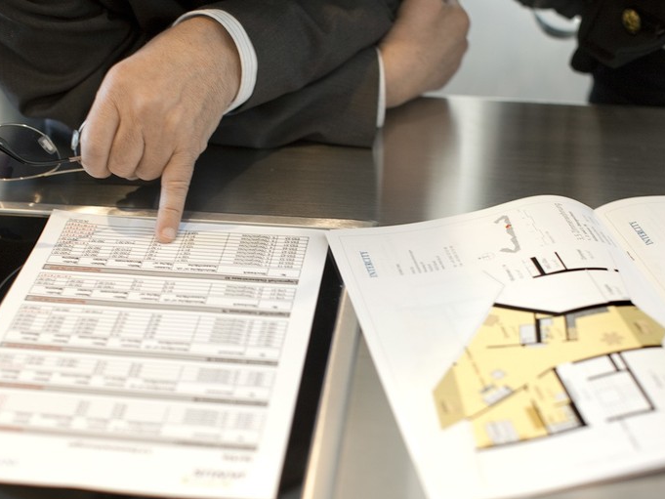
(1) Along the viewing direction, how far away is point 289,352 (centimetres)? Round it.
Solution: Somewhere near 78 centimetres.
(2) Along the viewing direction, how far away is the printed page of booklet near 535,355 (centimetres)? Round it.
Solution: Somewhere near 77 centimetres.
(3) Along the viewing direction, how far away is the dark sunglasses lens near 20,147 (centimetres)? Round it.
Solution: Somewhere near 93 centimetres.
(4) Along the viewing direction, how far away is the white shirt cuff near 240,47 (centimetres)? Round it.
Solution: Somewhere near 92 centimetres.
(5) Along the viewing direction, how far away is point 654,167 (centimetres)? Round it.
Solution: Somewhere near 98 centimetres.
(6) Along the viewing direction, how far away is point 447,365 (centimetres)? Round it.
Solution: Somewhere near 76 centimetres.
